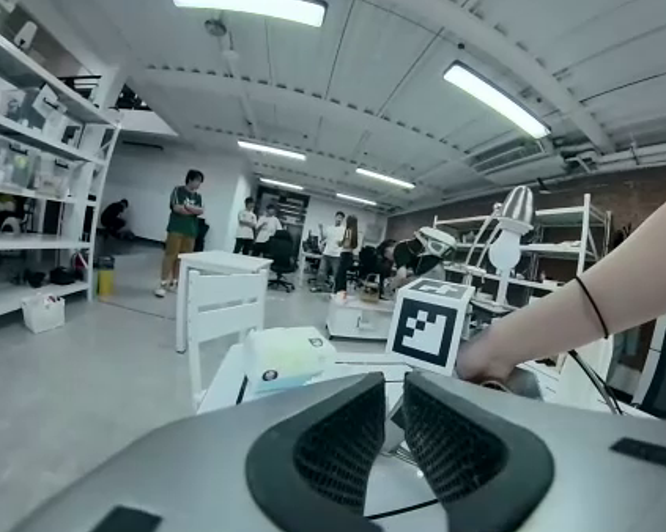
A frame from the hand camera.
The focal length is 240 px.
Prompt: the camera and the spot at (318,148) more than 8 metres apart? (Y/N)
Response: N

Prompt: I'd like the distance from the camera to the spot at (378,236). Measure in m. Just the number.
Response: 5.29

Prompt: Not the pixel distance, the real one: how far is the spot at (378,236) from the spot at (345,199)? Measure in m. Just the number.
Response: 1.13

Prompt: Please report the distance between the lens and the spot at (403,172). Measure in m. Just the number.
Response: 4.45

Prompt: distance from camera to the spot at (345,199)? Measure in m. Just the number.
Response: 5.10

